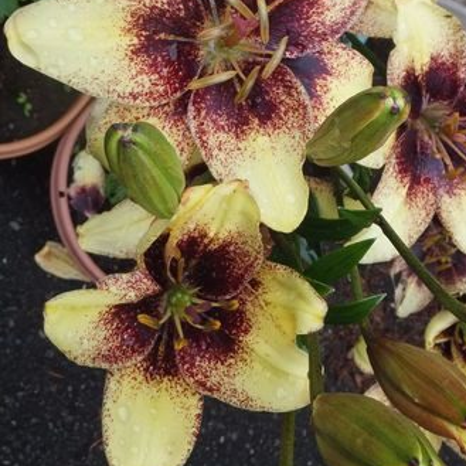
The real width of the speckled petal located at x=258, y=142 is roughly 5 cm.
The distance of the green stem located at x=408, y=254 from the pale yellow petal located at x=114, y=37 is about 16 cm.
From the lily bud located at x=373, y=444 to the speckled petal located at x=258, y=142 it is 14 cm.
